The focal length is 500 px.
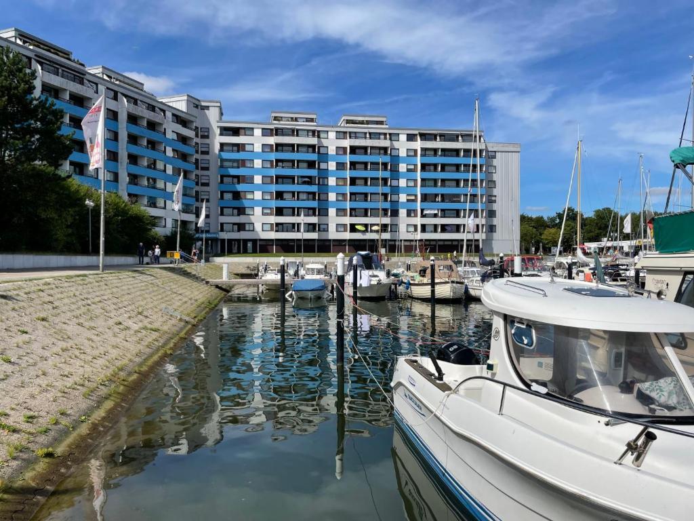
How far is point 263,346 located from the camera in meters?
19.2

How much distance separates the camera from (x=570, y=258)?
136ft

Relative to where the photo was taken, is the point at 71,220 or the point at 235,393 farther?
the point at 71,220

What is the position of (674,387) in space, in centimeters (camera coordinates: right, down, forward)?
(349, 136, 538)

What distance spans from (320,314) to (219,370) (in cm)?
1451

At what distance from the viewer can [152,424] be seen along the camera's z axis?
33.8 feet

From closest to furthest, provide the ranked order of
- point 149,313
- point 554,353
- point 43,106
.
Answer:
point 554,353
point 149,313
point 43,106

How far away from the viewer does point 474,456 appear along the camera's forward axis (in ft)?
20.2

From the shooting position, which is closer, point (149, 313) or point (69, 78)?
point (149, 313)

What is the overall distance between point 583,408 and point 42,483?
7275mm

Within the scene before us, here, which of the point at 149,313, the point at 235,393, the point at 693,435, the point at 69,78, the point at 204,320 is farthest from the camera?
the point at 69,78

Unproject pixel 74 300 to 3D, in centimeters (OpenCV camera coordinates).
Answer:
(-909, 132, 1678)

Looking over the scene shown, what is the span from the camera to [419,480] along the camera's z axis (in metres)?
7.88

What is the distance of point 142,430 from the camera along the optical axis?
32.6ft

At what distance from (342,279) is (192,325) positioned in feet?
33.8

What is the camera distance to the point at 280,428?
1020cm

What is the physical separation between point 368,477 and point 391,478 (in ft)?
1.21

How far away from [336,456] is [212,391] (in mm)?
5272

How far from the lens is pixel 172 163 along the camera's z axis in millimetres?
73188

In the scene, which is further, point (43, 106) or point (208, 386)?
point (43, 106)

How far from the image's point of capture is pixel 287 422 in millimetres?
10594

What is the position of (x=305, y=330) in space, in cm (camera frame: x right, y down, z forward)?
(-192, 323, 2317)

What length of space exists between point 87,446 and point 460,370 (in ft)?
22.0
